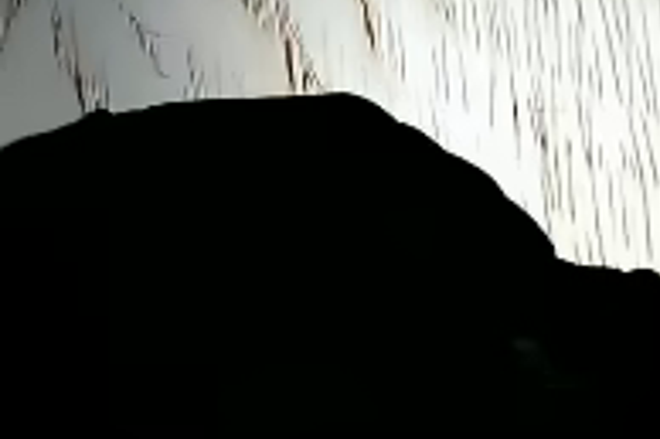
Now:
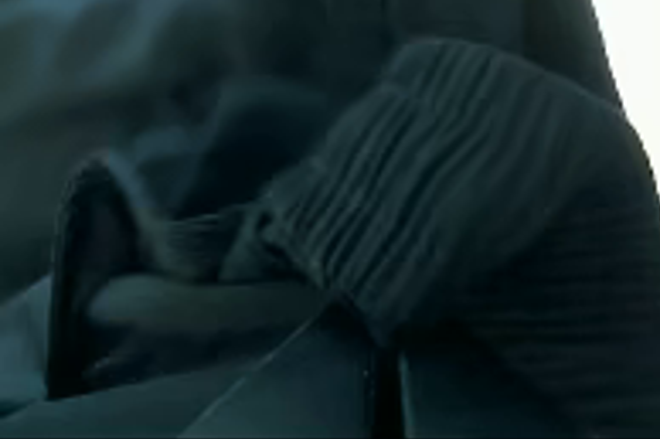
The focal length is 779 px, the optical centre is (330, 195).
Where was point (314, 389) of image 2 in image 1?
on the gripper
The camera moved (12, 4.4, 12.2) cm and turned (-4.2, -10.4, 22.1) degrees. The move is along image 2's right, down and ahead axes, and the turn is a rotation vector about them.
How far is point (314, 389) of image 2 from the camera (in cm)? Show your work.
Same point in image 1: it moves with the camera, so can't triangulate
Estimated depth ≈ 11.0 cm
